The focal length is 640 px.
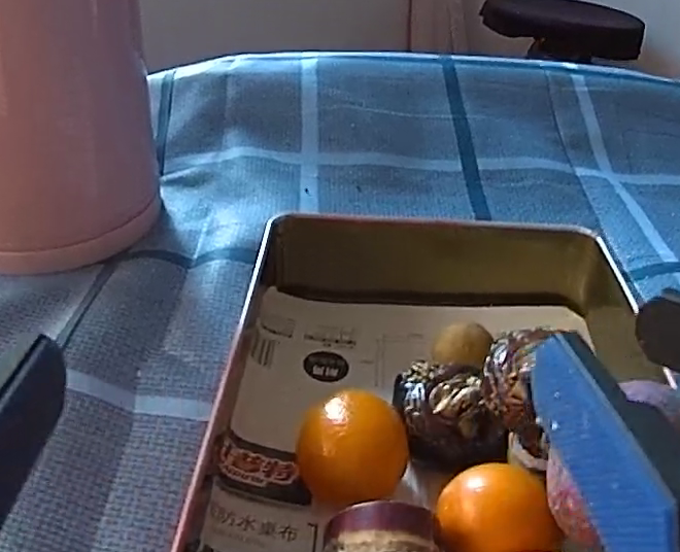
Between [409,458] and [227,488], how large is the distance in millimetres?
60

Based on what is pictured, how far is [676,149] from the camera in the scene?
0.421 metres

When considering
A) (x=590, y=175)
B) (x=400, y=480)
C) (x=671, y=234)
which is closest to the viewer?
(x=400, y=480)

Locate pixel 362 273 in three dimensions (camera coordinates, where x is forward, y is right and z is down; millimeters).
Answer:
(287, 10, -1)

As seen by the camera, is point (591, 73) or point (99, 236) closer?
point (99, 236)

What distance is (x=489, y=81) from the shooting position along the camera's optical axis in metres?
0.437

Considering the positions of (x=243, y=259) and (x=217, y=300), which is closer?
(x=217, y=300)

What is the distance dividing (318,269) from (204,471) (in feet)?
0.451

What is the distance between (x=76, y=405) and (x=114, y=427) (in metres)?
0.017

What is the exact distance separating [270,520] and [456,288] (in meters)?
0.143

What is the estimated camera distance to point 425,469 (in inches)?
8.43

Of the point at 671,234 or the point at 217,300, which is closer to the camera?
the point at 217,300

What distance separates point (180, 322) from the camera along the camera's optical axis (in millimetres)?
279

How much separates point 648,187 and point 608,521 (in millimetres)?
364

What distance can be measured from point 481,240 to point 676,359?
148 millimetres

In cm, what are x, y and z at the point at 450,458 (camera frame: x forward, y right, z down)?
(20.8, 3.8, 6.3)

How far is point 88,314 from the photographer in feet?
0.865

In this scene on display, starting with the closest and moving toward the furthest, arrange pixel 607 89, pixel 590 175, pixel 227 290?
pixel 227 290 < pixel 590 175 < pixel 607 89

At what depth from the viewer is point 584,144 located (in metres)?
0.418

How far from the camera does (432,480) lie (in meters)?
0.211

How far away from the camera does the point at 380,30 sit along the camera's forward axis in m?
2.191

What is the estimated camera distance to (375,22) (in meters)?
2.137

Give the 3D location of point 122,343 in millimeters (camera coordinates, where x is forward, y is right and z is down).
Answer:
(255, -91, 31)
